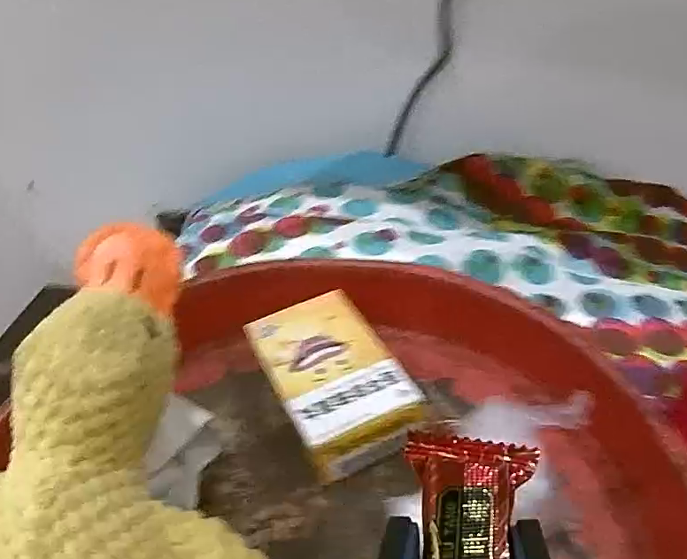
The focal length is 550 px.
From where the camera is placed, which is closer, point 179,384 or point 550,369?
point 550,369

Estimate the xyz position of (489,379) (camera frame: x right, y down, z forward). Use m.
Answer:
(0.071, 0.049, 0.257)

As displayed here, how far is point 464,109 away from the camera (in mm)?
375

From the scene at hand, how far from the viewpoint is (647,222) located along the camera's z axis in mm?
361

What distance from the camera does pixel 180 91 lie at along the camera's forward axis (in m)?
0.445

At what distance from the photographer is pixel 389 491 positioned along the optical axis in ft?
0.702

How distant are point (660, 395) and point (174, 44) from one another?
0.441 meters

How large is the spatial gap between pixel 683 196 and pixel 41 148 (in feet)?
2.059

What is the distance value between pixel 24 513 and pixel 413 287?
0.206 m

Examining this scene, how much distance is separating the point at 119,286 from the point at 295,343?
0.088 metres

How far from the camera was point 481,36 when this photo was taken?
341mm

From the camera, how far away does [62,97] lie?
0.486 metres

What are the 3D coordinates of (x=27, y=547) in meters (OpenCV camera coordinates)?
(-0.097, 0.069, 0.124)

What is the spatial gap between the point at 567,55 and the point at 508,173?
9.7 cm

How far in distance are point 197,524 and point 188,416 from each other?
52 mm

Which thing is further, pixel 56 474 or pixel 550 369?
pixel 550 369

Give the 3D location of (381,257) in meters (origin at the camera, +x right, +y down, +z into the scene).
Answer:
(0.021, -0.013, 0.313)

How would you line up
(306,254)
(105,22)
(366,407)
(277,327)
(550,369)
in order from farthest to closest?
1. (105,22)
2. (306,254)
3. (277,327)
4. (550,369)
5. (366,407)

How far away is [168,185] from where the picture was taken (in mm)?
508

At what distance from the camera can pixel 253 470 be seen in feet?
0.755

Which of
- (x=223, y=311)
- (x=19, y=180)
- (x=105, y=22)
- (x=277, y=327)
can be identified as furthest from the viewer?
(x=19, y=180)

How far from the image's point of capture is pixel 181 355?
11.43 inches

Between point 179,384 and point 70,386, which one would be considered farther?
point 179,384
